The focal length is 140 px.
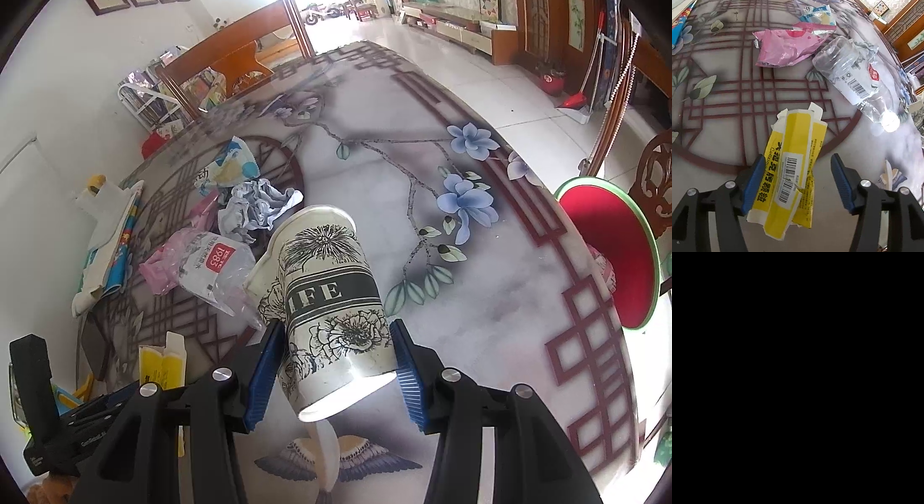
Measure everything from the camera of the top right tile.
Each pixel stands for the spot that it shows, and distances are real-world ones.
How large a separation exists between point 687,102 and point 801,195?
0.165 metres

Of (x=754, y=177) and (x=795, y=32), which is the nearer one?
(x=754, y=177)

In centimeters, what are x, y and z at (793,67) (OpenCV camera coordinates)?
(-0.6, -8.5, 19.2)

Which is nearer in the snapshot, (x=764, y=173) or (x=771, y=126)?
(x=764, y=173)

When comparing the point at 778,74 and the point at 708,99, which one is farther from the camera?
the point at 778,74

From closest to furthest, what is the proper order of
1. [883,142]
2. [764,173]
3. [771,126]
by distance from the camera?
[764,173] → [771,126] → [883,142]

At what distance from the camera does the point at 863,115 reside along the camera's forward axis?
20.9 cm

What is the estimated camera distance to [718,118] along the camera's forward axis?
14.0cm

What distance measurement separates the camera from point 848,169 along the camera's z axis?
0.297ft

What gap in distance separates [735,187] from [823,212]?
12.4 cm

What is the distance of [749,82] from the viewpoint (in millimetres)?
164

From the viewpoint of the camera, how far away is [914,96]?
0.313 meters

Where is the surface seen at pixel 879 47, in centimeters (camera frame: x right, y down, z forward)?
(24.5, -23.3, 32.1)

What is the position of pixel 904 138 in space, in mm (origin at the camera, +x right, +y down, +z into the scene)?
(224, 29, 234)

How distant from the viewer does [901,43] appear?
5.208 feet

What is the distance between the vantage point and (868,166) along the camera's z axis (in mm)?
185

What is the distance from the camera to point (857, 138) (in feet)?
0.629

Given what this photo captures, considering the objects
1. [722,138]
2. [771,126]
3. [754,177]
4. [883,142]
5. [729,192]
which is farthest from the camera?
[883,142]

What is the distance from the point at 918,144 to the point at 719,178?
0.405 meters

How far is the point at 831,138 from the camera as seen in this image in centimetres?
17.8

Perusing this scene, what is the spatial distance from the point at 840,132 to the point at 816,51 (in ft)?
0.472

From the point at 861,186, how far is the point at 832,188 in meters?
0.098

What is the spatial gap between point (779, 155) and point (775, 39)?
131 mm
